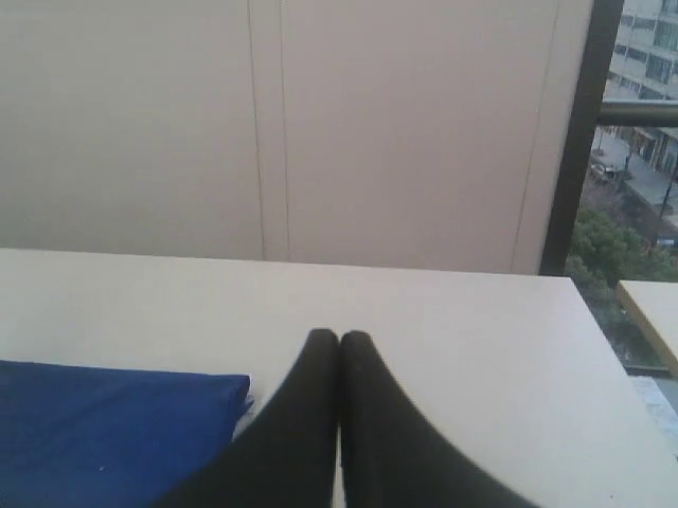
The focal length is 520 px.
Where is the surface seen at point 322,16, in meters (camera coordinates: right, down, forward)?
(-0.026, -0.369, 0.897)

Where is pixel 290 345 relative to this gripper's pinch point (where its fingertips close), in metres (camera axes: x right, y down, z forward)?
(-0.057, 0.107, 0.517)

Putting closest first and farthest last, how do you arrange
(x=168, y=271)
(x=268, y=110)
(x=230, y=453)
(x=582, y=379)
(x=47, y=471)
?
(x=230, y=453) < (x=47, y=471) < (x=582, y=379) < (x=168, y=271) < (x=268, y=110)

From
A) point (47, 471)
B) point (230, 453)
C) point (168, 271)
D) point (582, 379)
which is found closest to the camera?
point (230, 453)

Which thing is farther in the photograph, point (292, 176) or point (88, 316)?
point (292, 176)

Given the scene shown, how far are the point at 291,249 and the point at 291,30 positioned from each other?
42.5 centimetres

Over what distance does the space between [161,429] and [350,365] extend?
1.540 feet

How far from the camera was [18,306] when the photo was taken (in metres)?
0.714

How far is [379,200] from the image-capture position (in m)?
1.035

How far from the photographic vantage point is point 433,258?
109.0 centimetres

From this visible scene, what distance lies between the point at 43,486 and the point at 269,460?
0.486 metres

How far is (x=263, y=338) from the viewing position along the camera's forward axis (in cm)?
65.0

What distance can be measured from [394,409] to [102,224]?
1.115 metres

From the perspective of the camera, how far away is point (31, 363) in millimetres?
588

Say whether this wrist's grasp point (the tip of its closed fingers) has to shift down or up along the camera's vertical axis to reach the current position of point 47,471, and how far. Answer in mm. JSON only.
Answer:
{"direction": "down", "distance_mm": 178}

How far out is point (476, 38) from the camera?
0.910 m

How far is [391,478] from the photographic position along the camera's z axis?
0.064m

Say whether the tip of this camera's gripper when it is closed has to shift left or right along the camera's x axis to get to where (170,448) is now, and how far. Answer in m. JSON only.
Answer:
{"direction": "left", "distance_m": 0.153}

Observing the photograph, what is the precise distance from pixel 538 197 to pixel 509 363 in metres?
0.517

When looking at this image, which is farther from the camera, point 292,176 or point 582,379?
point 292,176

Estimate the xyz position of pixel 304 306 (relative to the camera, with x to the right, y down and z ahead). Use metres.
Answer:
(-0.045, 0.102, 0.713)

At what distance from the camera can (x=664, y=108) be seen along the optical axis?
114.4 cm

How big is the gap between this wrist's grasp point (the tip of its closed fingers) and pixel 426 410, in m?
0.459

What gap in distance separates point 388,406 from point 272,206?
97.6 centimetres

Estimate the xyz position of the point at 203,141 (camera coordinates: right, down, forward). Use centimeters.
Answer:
(-25.4, -17.3, 99.6)

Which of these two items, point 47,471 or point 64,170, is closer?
point 47,471

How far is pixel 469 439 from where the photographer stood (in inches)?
20.04
